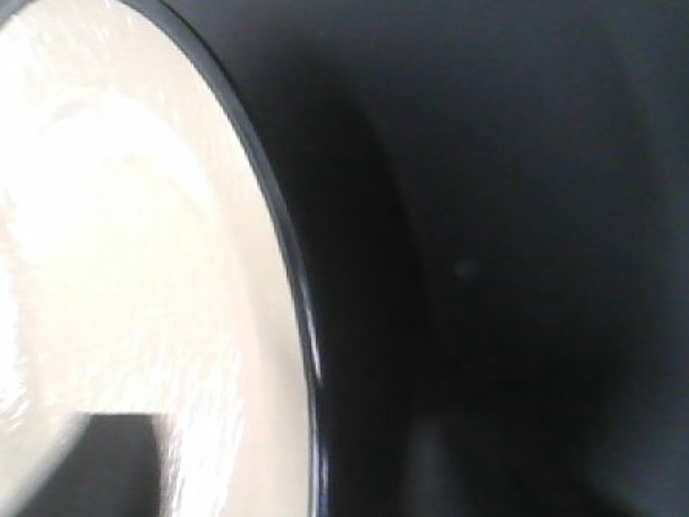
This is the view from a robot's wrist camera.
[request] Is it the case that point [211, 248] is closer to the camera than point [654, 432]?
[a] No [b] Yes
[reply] [a]
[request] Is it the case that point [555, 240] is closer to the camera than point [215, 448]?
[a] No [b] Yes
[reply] [b]
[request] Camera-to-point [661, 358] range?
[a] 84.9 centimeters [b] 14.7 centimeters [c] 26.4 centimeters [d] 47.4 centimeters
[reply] [b]
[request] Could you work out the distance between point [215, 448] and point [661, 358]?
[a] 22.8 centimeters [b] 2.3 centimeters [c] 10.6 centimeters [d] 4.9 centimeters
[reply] [c]
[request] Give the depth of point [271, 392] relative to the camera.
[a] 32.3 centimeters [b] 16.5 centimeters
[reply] [b]
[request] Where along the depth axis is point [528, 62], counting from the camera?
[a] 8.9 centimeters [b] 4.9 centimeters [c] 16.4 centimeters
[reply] [c]
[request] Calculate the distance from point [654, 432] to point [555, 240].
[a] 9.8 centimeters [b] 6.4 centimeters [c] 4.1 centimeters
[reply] [c]
